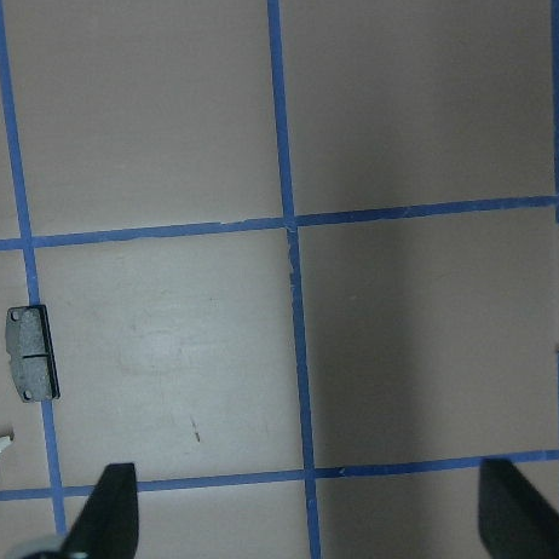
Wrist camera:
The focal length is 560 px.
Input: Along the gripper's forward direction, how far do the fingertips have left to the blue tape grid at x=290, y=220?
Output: 35.6 cm
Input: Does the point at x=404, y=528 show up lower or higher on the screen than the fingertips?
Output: lower
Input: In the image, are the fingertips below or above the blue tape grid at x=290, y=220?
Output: below
